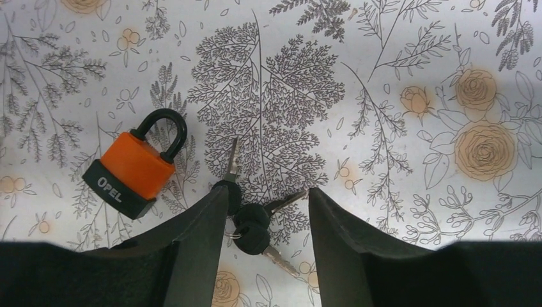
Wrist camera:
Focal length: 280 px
> What is the distance that the fingertips are from the small key seen at (253, 242)?
A: 0.052 m
B: 0.014 m
C: 0.007 m
D: 0.027 m
A
> Is the padlock left or right of the gripper, and by how much?
A: left: 0.091 m
B: right: 0.091 m
A
> Along the approach direction, how far must the gripper still advance to reach the padlock?
A: 0.020 m
B: 0.034 m
A
